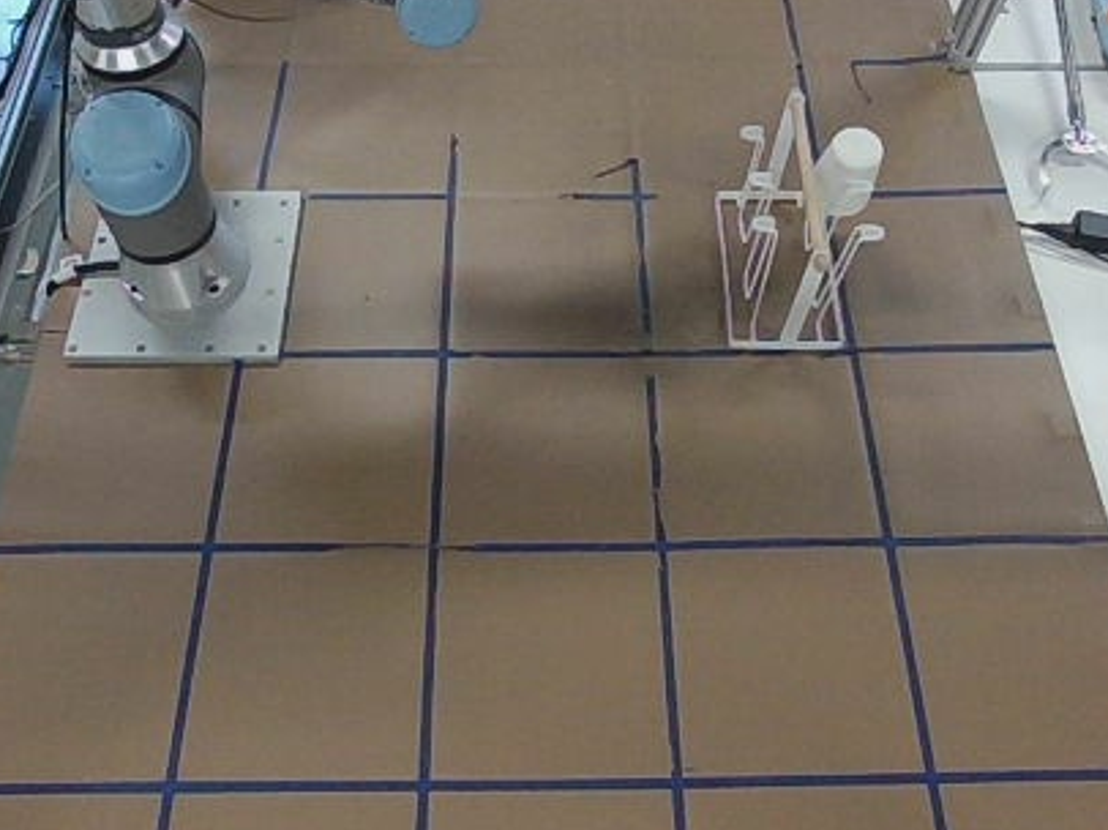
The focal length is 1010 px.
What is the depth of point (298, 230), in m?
1.26
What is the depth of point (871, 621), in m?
1.02
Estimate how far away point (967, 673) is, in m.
0.99
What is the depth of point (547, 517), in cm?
107.9
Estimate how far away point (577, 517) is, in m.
1.08
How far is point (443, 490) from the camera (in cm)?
109.3
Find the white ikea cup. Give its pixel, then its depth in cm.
(850, 167), 111.6 cm
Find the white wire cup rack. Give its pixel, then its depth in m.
(784, 266), 1.230 m
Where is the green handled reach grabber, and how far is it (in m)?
(1076, 137), 1.419 m
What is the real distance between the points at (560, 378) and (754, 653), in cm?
37.4
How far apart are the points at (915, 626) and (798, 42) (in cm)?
84.9
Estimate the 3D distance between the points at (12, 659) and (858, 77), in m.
1.26
